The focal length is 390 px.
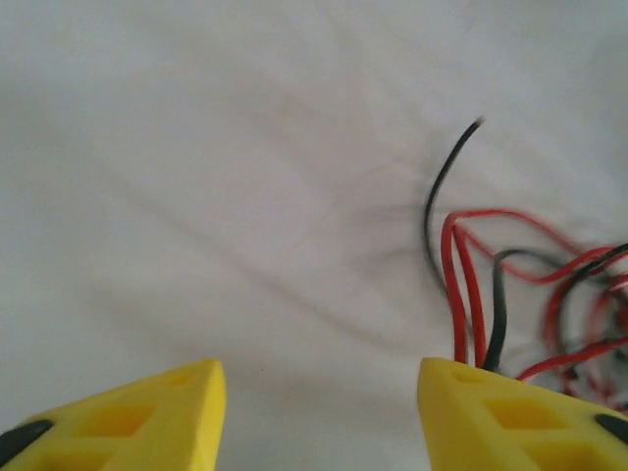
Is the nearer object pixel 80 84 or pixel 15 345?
pixel 15 345

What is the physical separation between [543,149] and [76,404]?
0.226 meters

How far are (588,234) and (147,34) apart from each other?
0.225 m

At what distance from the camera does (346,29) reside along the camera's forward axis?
19.3cm

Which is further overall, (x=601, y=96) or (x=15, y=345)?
(x=601, y=96)

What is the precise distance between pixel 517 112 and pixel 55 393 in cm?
23.8

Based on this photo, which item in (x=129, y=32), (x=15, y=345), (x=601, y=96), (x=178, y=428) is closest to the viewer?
(x=178, y=428)

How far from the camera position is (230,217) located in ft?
0.465

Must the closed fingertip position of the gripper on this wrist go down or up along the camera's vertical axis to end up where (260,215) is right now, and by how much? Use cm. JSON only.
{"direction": "up", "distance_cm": 4.2}

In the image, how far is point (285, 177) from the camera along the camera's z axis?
0.154 m

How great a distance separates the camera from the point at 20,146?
12.9cm

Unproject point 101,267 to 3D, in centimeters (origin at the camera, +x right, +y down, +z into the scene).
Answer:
(-6.9, 1.0, 12.4)

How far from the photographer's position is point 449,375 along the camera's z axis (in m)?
0.079

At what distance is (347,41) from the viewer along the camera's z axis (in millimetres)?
191

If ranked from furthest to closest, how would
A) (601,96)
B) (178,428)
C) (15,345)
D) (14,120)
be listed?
(601,96) > (14,120) > (15,345) > (178,428)

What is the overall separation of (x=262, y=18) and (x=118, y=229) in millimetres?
120

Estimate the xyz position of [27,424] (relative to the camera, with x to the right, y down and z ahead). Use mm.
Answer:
(-48, 32, 64)

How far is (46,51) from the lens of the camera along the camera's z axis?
0.472 ft

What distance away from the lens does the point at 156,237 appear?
5.19 inches

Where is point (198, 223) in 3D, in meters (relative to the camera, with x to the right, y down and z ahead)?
(-0.041, -0.004, 0.138)

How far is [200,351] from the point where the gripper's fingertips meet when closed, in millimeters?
48

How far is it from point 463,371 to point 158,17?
0.177 m

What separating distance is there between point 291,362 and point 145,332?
4.8 cm

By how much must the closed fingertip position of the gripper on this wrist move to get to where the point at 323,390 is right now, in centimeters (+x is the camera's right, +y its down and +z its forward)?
(0.1, 1.7, 3.6)

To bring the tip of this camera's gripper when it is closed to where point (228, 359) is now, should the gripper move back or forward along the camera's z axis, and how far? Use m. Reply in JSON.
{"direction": "forward", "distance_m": 0.031}

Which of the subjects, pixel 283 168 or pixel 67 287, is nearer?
pixel 67 287

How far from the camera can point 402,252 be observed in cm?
15.7
